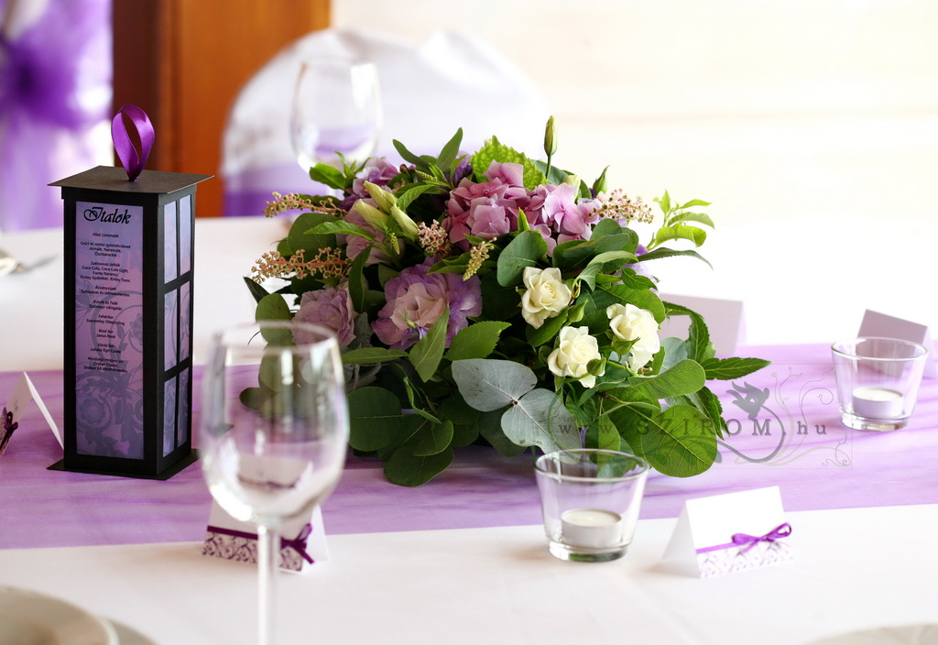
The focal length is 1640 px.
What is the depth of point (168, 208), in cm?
102.8
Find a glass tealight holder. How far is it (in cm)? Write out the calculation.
Location: (590, 501)
Opposite edges: (583, 561), (596, 450)
Span in pixels = √((596 - 583)² + (561 - 450)²) = 112 px
True span ≈ 6.4 cm
Distance from the camera = focal length × true span / span in pixels = 1640 × 6.4 / 112 = 93.7 cm
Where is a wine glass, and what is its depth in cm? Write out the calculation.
Location: (335, 112)
Opposite edges: (322, 162), (348, 59)
Span in pixels = √((348 - 322)² + (162 - 59)²) = 106 px
True span ≈ 10.9 cm
Distance from the camera = focal length × true span / span in pixels = 1640 × 10.9 / 106 = 168.6 cm
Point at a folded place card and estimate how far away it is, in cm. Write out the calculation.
Location: (733, 532)
Opposite edges: (668, 542), (789, 524)
Span in pixels = √((789 - 668)² + (542 - 524)²) = 122 px
True span ≈ 7.0 cm
Distance from the camera = focal length × true span / span in pixels = 1640 × 7.0 / 122 = 94.1 cm
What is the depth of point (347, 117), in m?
1.682
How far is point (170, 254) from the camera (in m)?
1.036
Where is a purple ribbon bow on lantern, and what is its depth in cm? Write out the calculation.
Location: (125, 142)
Opposite edges: (128, 103), (135, 180)
Span in pixels = √((135 - 128)² + (180 - 103)²) = 77 px
True span ≈ 4.9 cm
Distance from the camera = focal length × true span / span in pixels = 1640 × 4.9 / 77 = 104.4 cm
